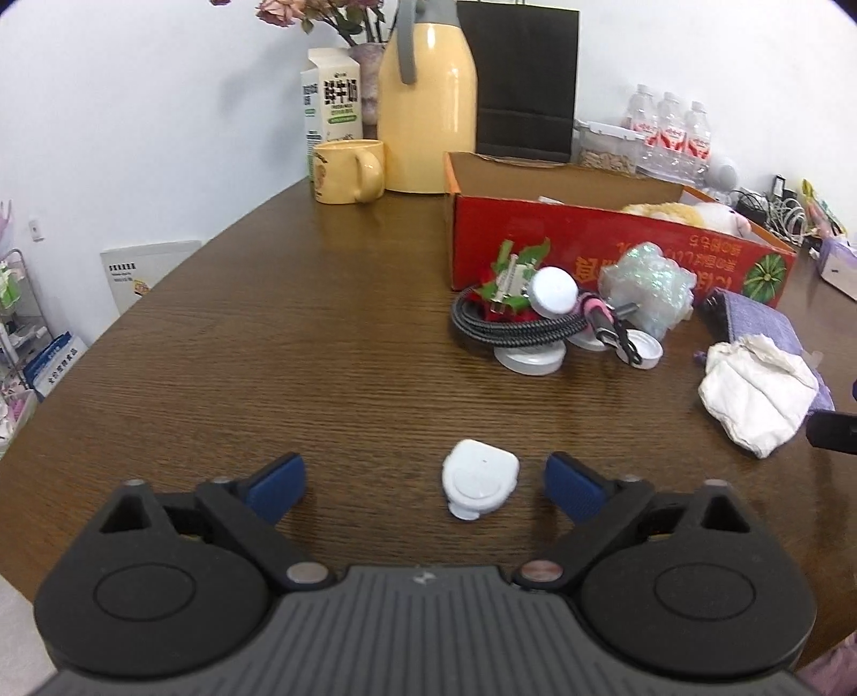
**Quick one: the small white plastic case located at (x=480, y=474) wider than 4.1 cm? Answer in JSON.**
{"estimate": false}

**to bring the cloth located at (x=760, y=390) to the yellow thermos jug located at (x=427, y=76), closer to camera or farther from camera? Answer in JSON.**
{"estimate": "farther"}

**Considering only the vertical axis of the image, is the yellow thermos jug located at (x=427, y=76) down or up from the crinkly plastic bag located at (x=644, y=279)? Answer in JSON.**
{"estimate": "up"}

**is the small white plastic case located at (x=480, y=474) down or up from the crinkly plastic bag located at (x=644, y=279) in the photo? one word answer
Answer in JSON.**
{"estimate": "down"}

